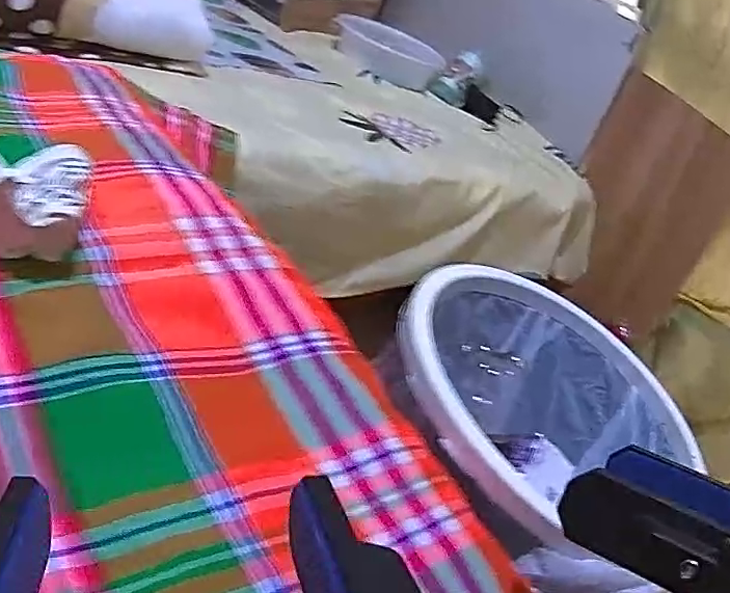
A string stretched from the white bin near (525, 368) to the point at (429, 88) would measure 91 centimeters.
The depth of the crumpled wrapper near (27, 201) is 22 centimeters.
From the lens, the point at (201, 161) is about 57 centimeters away.
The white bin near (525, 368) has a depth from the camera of 50 centimeters.
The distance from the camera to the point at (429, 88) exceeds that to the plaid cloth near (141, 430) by 106 centimeters.
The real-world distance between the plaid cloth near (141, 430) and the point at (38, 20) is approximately 64 centimeters.
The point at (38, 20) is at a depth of 64 centimeters.
